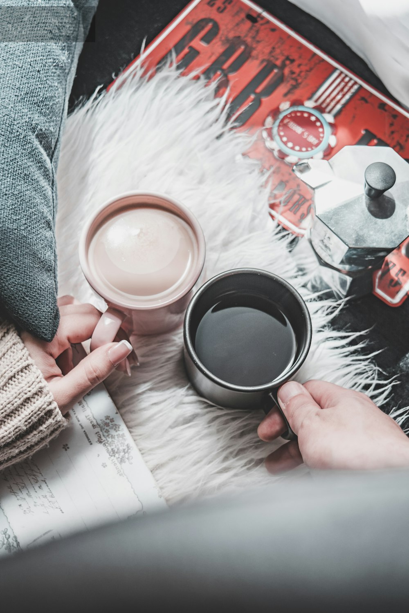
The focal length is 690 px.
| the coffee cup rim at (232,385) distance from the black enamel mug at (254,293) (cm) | 7.6 |
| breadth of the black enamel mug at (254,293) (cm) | 8.6 |
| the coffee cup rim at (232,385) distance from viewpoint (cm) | 44.0 |
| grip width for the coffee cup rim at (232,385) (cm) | 8.3 |
